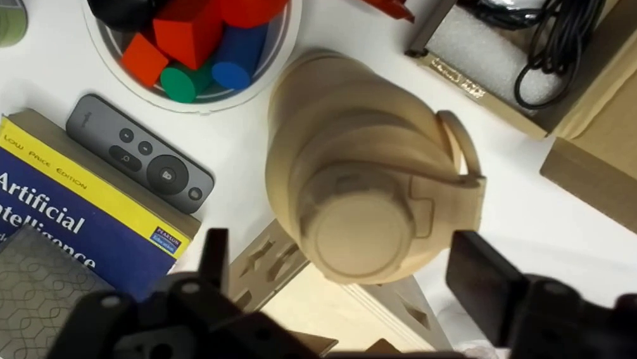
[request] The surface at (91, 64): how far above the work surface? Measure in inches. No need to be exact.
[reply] 0
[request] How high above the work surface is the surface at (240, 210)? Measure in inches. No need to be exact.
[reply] 0
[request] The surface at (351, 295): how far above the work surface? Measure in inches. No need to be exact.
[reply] 5
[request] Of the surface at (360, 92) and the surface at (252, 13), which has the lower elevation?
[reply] surface at (252, 13)
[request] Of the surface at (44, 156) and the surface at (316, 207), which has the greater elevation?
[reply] surface at (316, 207)
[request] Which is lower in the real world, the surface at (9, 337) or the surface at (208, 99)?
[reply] surface at (208, 99)
